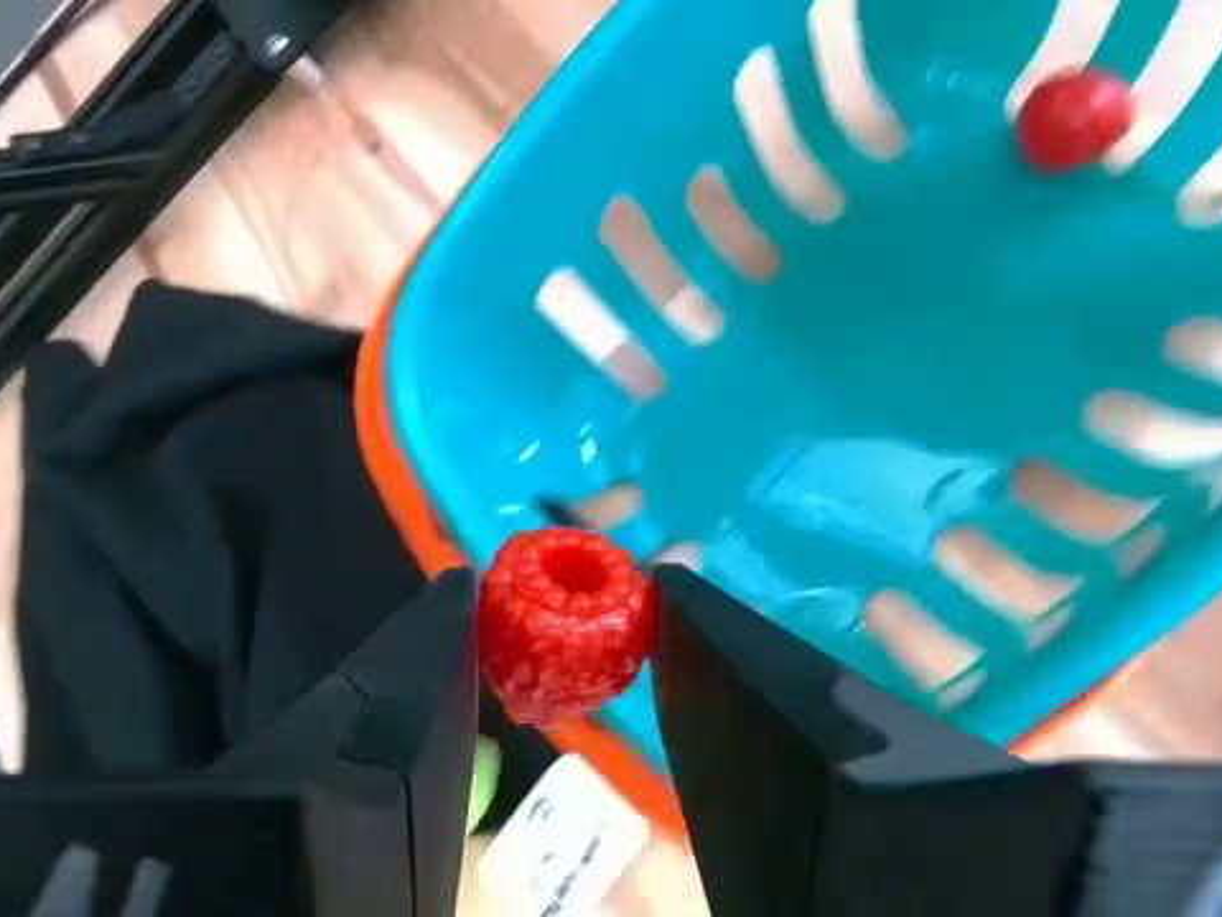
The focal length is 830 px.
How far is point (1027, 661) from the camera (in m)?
0.148
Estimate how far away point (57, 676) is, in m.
0.309
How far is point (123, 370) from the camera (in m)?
0.325
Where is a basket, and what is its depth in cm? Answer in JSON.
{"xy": [882, 368], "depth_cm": 24.3}
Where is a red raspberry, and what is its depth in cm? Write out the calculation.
Position in the image: (566, 594)
Endpoints: (567, 528), (567, 717)
Size in the image = 717 − 528 = 189 px
Actual size ≈ 2.4 cm
Distance = focal length × actual size / size in the image = 830 × 2.4 / 189 = 10.5 cm
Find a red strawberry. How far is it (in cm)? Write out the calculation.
Position in the image: (1075, 115)
Endpoints: (1064, 72), (1086, 163)
Size in the image = √((1086 − 1064)² + (163 − 72)²) = 94 px
Actual size ≈ 2.5 cm
Distance = focal length × actual size / size in the image = 830 × 2.5 / 94 = 22.1 cm
